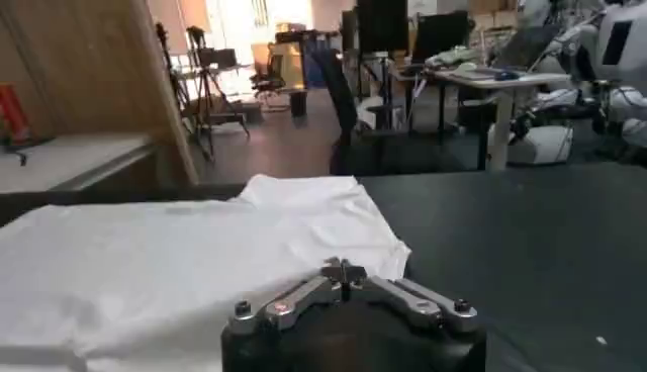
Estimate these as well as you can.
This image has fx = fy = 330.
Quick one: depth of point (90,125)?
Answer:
1.40 m
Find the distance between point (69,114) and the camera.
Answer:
1.40 m
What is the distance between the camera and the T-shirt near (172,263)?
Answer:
0.37 m
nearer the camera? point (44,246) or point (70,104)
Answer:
point (44,246)
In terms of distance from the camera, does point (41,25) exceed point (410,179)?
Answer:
yes
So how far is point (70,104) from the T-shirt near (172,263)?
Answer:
1.43 m
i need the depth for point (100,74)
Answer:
1.32 m
